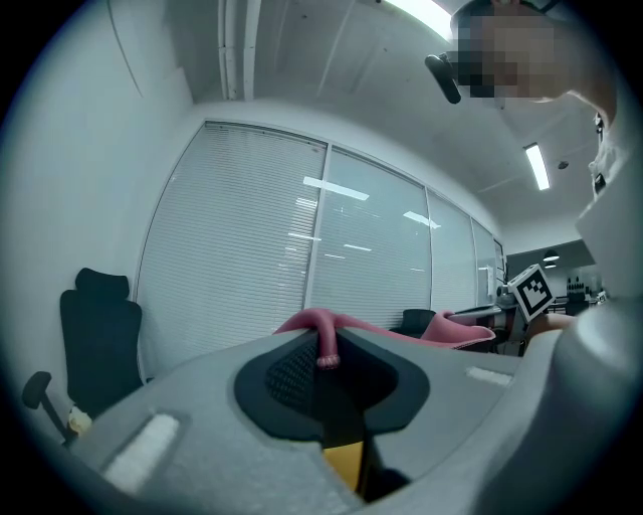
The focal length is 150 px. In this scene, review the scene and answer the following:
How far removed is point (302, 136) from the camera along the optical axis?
3.366ft

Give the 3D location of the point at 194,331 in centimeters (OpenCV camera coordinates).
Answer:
(-71.6, 43.4, 64.9)

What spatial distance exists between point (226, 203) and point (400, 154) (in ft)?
5.518

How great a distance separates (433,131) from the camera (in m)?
1.547

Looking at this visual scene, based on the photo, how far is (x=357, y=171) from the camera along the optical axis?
3.706 ft

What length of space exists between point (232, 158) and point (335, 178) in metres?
0.756

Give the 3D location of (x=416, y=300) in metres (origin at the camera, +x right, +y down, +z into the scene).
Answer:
(0.775, 0.375, 1.095)

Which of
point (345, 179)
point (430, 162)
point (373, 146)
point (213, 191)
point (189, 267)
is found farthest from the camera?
point (430, 162)

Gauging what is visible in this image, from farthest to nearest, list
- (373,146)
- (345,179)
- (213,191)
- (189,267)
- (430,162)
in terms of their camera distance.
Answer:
(430,162) → (373,146) → (345,179) → (213,191) → (189,267)

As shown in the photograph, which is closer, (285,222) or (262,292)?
(262,292)

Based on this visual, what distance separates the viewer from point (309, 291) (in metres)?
0.870

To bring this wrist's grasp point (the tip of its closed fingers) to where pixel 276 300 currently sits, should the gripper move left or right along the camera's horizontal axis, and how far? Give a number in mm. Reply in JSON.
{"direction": "left", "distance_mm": 262}

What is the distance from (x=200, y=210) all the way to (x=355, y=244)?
1020 millimetres

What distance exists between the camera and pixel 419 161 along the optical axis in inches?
55.56

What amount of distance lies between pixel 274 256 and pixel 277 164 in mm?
657

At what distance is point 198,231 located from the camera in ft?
2.441

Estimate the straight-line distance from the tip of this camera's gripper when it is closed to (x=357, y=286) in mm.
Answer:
903

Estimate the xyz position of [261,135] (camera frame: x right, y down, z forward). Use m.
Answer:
(-0.467, -0.930, 0.956)

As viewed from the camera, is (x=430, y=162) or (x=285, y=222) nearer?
(x=285, y=222)

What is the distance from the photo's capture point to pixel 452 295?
124.6cm

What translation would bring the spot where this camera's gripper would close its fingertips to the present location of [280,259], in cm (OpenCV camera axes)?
(-24.6, -2.7, 75.3)

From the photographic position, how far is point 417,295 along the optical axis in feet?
3.624

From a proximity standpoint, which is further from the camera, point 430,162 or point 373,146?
point 430,162

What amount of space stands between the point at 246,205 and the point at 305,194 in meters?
0.389

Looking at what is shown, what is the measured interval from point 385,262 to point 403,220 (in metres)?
0.425

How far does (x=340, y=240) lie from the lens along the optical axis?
38.84 inches

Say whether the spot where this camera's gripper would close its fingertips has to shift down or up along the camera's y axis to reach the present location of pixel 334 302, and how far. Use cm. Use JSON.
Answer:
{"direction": "down", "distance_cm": 24.3}
